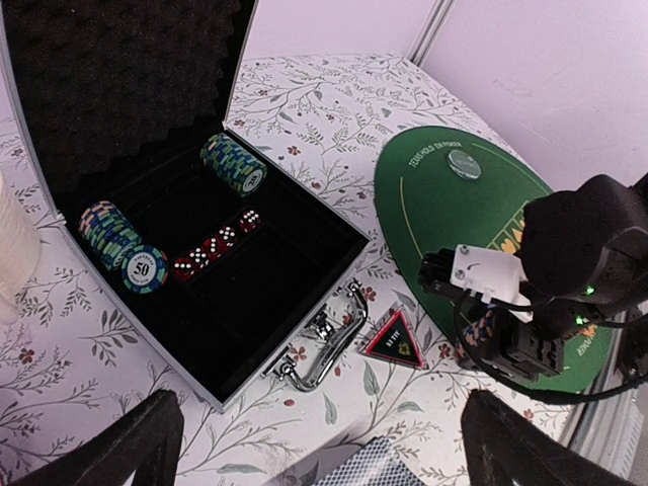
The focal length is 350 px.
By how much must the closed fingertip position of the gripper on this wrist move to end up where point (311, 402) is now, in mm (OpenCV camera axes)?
(-8, 77, 157)

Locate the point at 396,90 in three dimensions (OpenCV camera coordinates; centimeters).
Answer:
(14.4, -28.3, 61.0)

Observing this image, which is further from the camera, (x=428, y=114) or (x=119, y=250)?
(x=428, y=114)

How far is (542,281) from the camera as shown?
159mm

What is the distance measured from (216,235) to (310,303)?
10.2 centimetres

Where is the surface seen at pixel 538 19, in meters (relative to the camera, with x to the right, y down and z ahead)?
(0.455, -0.459, 0.524)

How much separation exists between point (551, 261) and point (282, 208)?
24.5 cm

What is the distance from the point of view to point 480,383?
0.992 ft

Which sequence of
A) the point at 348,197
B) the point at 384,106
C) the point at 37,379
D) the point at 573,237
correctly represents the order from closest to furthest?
the point at 573,237 → the point at 37,379 → the point at 348,197 → the point at 384,106

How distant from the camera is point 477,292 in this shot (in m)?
0.233

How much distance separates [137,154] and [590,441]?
0.607 metres

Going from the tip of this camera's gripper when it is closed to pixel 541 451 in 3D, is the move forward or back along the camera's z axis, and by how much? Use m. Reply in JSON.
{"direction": "back", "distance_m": 0.039}

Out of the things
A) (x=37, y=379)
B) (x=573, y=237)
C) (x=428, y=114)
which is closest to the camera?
(x=573, y=237)

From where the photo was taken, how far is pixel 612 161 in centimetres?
52.2

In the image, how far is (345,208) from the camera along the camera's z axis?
1.257 feet

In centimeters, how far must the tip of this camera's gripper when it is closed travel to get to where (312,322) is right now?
16.7

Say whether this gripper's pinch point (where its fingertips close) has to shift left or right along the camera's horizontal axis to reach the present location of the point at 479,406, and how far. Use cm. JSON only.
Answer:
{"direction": "right", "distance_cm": 4.5}

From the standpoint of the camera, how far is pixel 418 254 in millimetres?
373

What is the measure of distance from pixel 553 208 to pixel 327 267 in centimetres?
19.3

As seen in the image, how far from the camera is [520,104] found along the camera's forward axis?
0.643 metres

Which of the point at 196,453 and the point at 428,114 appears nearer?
the point at 196,453

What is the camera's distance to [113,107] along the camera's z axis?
8.64 inches

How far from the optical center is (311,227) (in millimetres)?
331

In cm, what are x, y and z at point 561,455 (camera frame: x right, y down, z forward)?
(5.2, 4.7, 5.2)

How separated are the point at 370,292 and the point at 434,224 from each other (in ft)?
0.471

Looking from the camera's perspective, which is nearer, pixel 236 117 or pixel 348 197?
pixel 348 197

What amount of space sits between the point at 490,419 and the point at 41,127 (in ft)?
0.915
